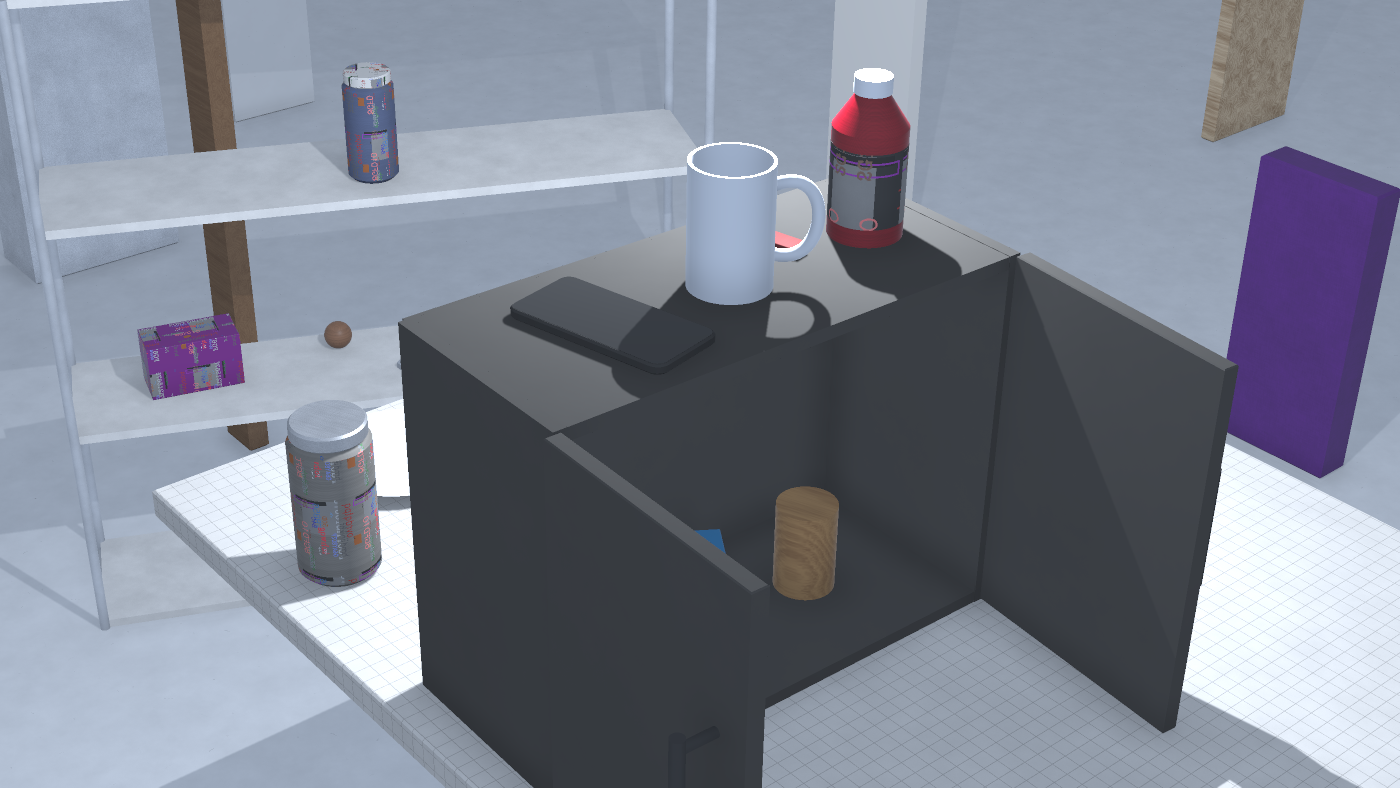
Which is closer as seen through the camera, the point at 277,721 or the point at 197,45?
the point at 277,721

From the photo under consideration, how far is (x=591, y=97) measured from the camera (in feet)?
14.997

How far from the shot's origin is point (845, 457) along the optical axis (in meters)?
1.766

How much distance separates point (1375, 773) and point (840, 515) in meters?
0.507

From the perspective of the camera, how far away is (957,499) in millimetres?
1661

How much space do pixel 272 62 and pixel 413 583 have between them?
2938mm

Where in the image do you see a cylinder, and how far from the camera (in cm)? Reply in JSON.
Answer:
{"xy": [805, 543], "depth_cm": 163.7}

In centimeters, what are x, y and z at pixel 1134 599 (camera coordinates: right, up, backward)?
(33.4, -15.8, -152.0)

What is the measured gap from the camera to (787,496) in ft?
5.437

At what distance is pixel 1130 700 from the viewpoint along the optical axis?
155.8cm

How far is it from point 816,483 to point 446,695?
16.54 inches

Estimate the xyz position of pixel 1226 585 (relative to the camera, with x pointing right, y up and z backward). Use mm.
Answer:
(455, -166, -1713)

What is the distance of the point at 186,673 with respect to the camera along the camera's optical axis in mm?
2718

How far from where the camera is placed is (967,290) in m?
1.572

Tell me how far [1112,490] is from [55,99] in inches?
103.33

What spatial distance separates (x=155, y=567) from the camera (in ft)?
9.554

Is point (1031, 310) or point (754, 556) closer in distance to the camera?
point (1031, 310)

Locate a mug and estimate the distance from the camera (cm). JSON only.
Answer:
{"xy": [739, 222], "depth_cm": 141.3}
